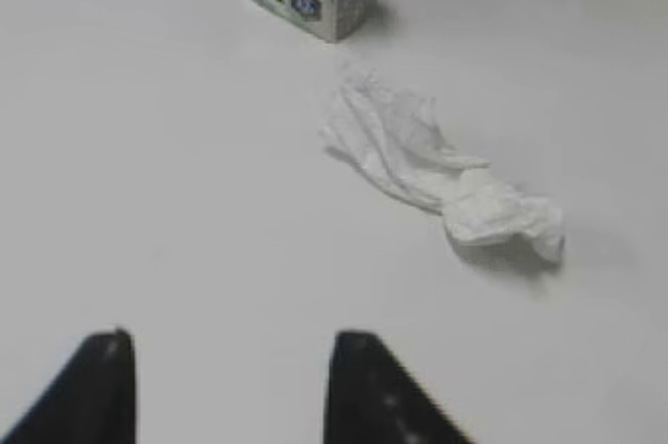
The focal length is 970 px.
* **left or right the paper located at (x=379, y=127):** right
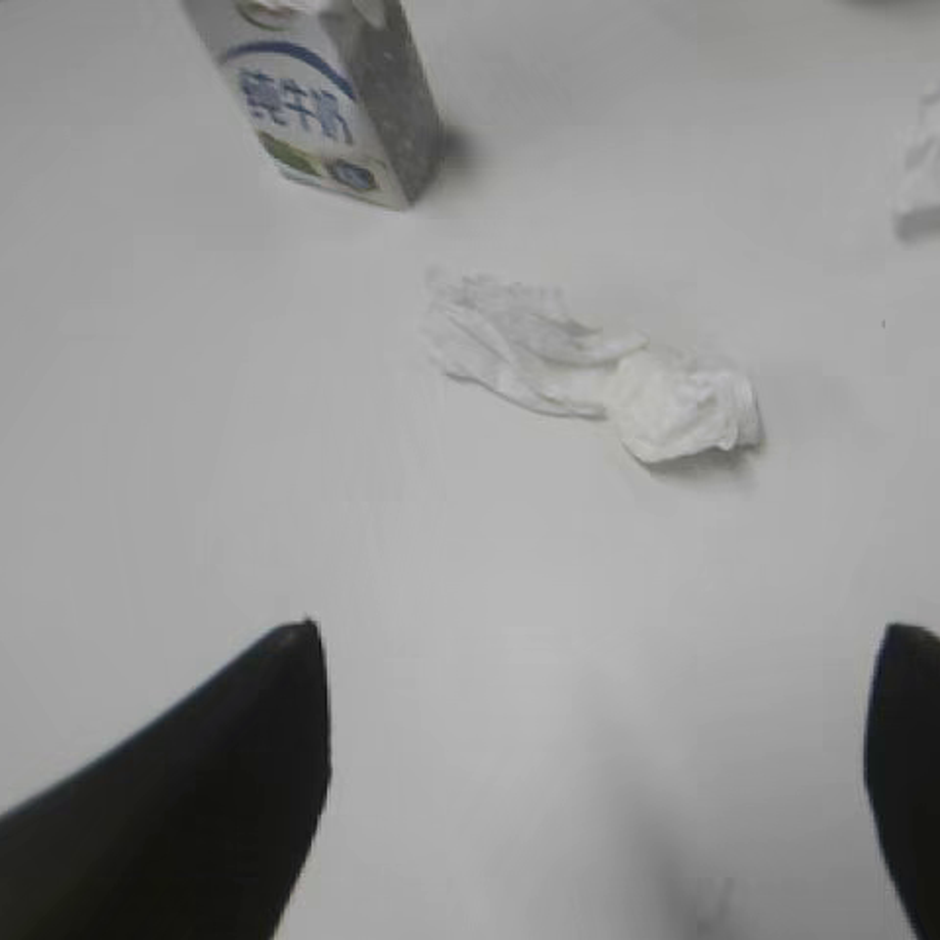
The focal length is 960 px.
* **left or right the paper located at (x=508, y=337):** left
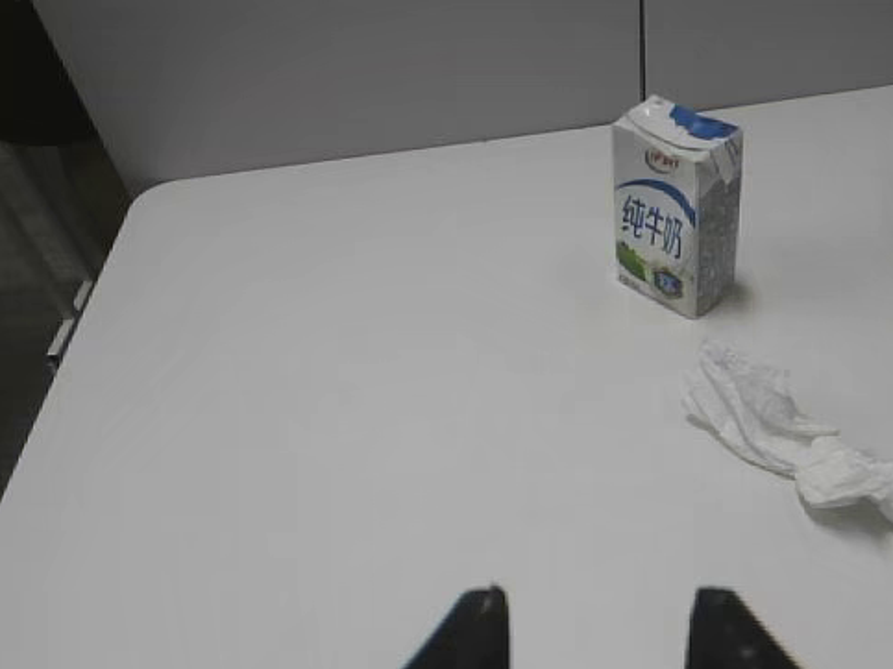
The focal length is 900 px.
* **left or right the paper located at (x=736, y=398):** right
